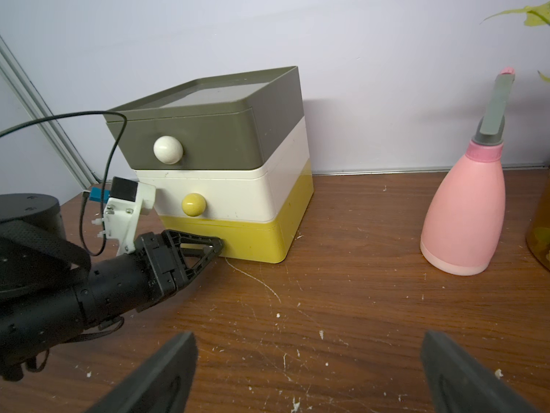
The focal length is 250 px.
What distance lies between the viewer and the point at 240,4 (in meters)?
0.445

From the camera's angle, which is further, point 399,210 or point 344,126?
point 344,126

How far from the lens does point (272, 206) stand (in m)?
0.324

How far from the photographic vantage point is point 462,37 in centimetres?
37.3

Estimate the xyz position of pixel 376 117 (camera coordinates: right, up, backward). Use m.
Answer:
(0.205, 0.165, -0.471)

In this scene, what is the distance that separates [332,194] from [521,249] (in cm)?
29.6

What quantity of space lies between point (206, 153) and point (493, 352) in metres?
0.355

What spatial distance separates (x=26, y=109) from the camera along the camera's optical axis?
672mm

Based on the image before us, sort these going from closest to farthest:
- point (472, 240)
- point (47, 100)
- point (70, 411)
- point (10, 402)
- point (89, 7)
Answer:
point (472, 240), point (70, 411), point (10, 402), point (89, 7), point (47, 100)

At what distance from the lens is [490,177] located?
23.2 cm

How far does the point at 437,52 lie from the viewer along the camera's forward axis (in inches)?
15.42

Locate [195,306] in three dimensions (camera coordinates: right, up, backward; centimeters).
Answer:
(-10.6, -12.8, -34.8)

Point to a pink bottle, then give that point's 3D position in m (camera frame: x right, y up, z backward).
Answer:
[464,211], at (0.208, -0.005, -0.250)

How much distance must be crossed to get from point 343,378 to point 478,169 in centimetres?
24.1

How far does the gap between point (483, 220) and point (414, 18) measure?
0.331 m

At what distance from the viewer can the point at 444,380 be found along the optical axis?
0.246ft

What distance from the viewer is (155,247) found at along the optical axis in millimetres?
287

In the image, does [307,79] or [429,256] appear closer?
[429,256]

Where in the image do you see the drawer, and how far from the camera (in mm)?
(232,139), 271 mm
